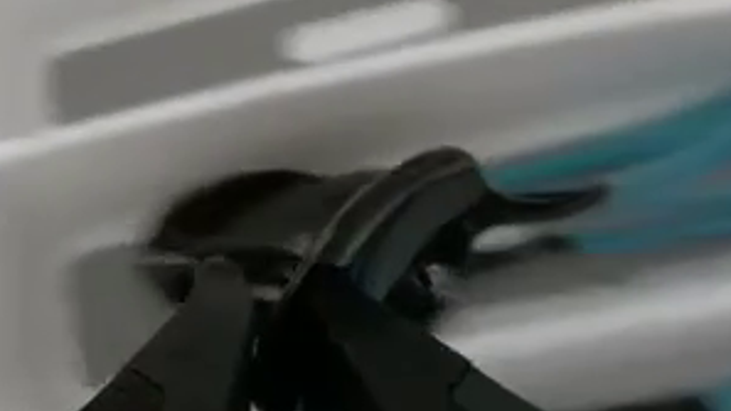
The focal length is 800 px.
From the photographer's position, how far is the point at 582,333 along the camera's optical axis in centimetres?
15.7

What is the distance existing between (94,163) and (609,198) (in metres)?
0.114

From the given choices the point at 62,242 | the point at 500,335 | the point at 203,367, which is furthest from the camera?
the point at 62,242

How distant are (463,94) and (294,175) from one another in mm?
42

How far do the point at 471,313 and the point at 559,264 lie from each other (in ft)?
0.075

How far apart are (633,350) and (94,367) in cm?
11.5

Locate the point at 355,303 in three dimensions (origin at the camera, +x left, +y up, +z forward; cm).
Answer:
(0.2, -1.1, 9.1)

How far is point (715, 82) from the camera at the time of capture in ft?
0.658

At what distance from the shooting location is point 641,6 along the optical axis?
182 mm

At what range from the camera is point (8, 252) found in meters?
0.173

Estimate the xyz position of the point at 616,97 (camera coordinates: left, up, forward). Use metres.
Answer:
(-0.057, 0.025, 0.198)

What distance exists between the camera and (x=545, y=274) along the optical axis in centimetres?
18.5

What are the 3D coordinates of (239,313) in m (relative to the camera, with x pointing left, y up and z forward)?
(0.014, -0.012, 0.086)

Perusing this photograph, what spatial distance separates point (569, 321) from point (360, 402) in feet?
0.294

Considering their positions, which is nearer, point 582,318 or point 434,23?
point 582,318

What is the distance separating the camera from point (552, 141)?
19.8 cm

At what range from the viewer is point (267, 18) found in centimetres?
21.1

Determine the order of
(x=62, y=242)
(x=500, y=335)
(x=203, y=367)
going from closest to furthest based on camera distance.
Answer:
(x=203, y=367) → (x=500, y=335) → (x=62, y=242)

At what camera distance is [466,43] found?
0.174m

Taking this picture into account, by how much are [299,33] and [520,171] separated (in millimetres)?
66

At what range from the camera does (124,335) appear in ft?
0.598

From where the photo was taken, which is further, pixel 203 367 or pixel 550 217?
pixel 550 217
